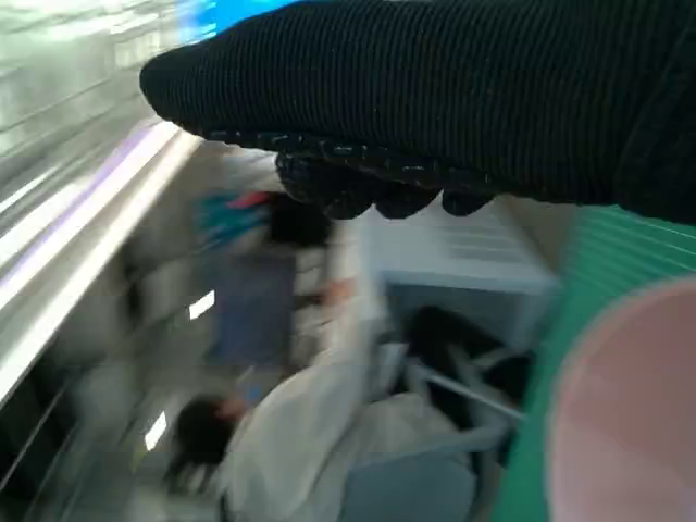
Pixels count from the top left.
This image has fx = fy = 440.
Q: How far off is point (626, 400) from whoever took this picture?
[a] 12.8 cm [b] 22.9 cm
A: [b]
Q: how far away is point (574, 389) from point (670, 486)
[a] 3.0 cm [b] 6.6 cm [c] 14.3 cm
A: [b]
Q: how far point (626, 400) from point (593, 477)
[a] 6.5 cm [b] 3.3 cm [c] 4.6 cm
A: [c]
Q: Estimate the distance between the camera and point (608, 376).
[a] 34.7 cm [b] 22.8 cm
A: [b]
Q: What's the distance from my viewpoint to point (593, 477)?
[a] 13.5 cm [b] 23.4 cm
A: [b]
Q: How far away does point (662, 399) sit from the point where this was shot?
[a] 46.2 cm [b] 22.1 cm
A: [b]
Q: Quick one: depth of point (574, 389)?
[a] 190.5 cm [b] 94.5 cm [c] 23.3 cm [d] 46.9 cm
A: [c]
Q: Depth to point (670, 486), please.
[a] 5.5 cm [b] 22.6 cm [c] 11.1 cm [d] 45.7 cm
A: [b]
